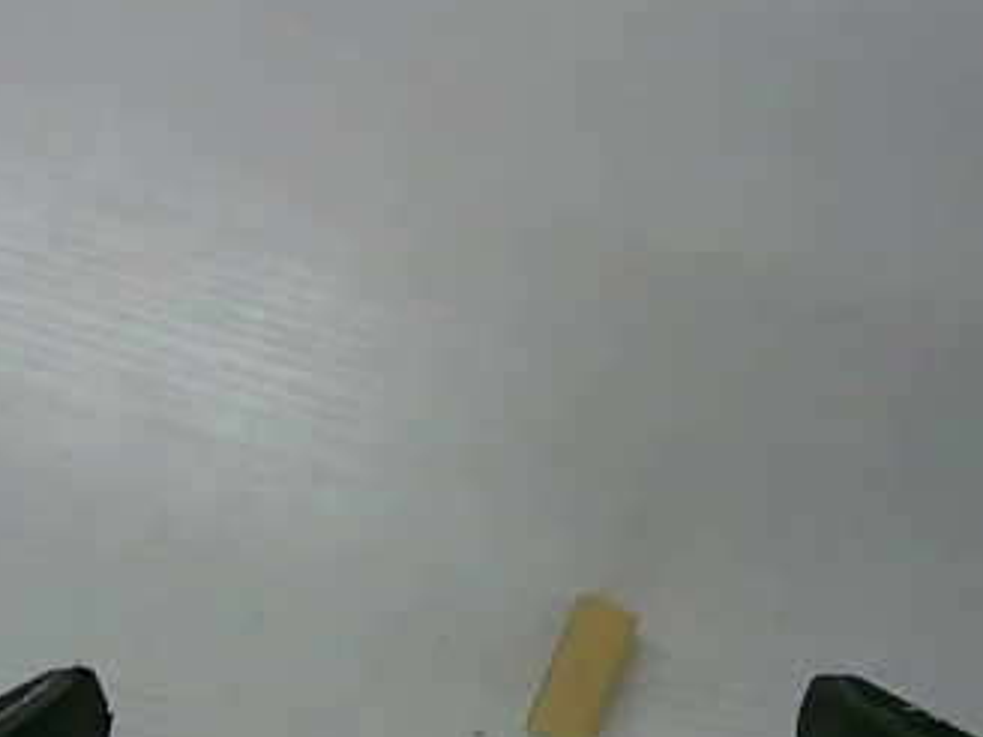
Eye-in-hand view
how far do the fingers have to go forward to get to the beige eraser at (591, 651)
0.069 metres

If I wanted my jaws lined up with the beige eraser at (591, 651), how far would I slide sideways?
Right: 0.032 metres

